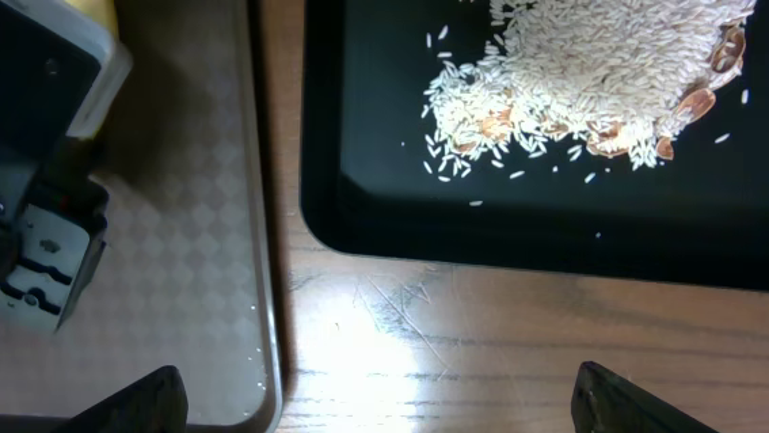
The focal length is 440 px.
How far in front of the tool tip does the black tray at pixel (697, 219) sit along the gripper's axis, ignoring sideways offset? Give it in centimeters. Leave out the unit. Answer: 13.4
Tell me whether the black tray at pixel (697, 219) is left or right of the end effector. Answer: right
